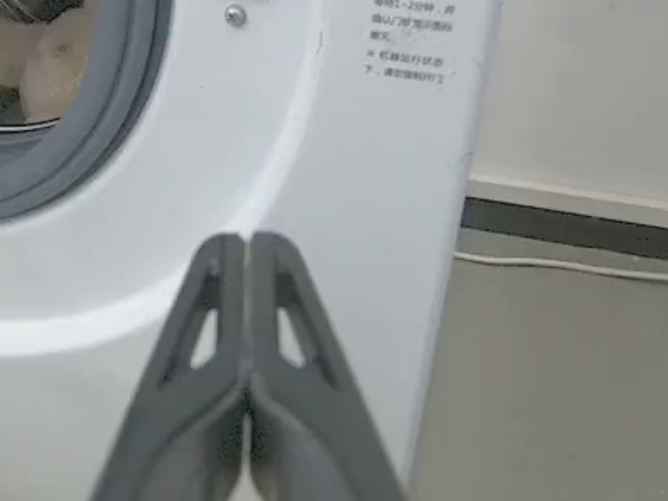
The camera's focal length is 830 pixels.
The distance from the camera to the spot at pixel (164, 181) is 39.3 centimeters.
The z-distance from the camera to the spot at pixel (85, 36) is 59.9 centimeters.
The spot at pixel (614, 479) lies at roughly 74.5 centimeters from the camera.
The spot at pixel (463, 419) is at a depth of 78.5 centimeters.
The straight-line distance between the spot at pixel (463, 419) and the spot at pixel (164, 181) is 47.7 centimeters.
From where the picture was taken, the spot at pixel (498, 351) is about 85.4 centimeters away.
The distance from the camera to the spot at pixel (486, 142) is 94.6 centimeters.
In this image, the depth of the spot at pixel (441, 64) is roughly 31.0 centimeters.
